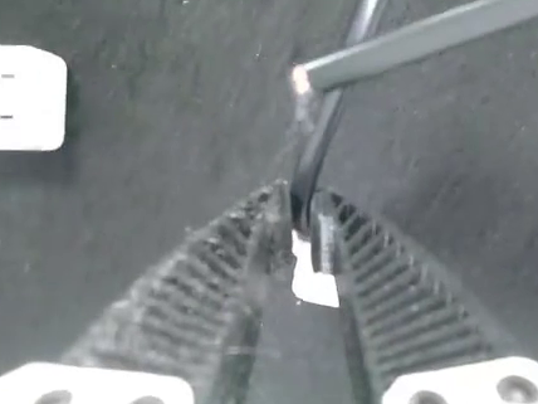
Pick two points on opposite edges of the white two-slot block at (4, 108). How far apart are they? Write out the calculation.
Physical size: about 3.3 cm
Edges: (4, 45), (4, 150)
Size in the image = 150 - 45 = 105 px
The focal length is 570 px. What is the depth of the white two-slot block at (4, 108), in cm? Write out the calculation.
Depth = focal length * physical size / size in the image = 570 * 3.3 / 105 = 17.9 cm
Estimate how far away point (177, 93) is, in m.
0.183
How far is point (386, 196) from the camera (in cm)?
18.4
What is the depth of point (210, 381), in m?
0.102
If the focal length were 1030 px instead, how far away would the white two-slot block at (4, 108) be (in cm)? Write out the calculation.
Depth = focal length * physical size / size in the image = 1030 * 3.3 / 105 = 32.4 cm
